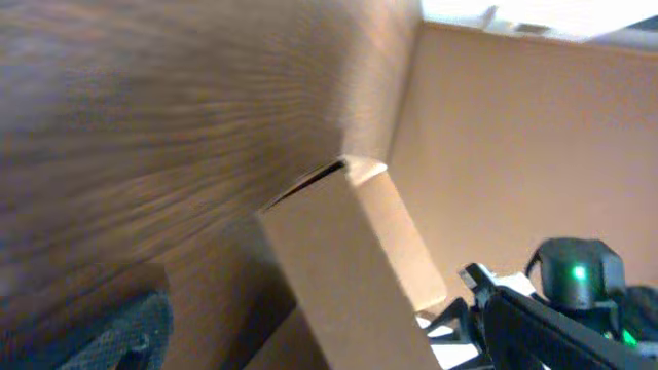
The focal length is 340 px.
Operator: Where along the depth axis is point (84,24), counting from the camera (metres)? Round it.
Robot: ~0.06 m
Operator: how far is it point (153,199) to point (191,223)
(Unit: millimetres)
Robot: ~21 mm
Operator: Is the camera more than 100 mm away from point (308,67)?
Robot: yes
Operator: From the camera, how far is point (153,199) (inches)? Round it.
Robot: ~4 in
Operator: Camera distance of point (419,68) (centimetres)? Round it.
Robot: ~90 cm
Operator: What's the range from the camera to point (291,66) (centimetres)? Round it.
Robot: ~15 cm
